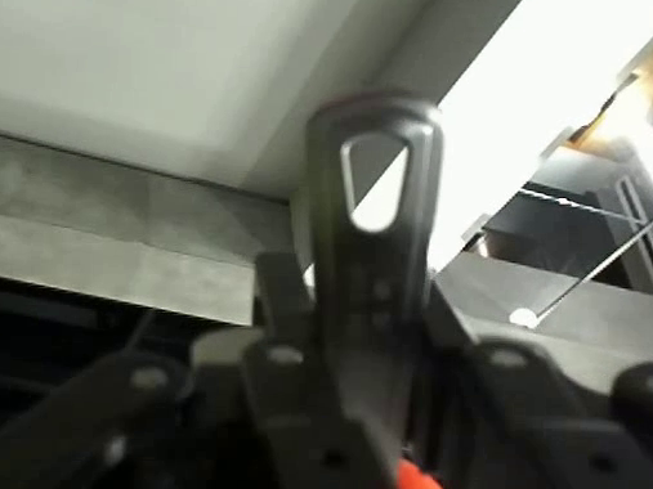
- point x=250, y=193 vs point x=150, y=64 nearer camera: Point x=150, y=64.
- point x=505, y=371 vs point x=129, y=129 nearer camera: Point x=505, y=371.
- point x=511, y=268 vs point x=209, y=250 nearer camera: Point x=209, y=250.
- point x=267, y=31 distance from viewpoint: 4.52 m.
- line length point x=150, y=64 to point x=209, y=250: 1.00 m.
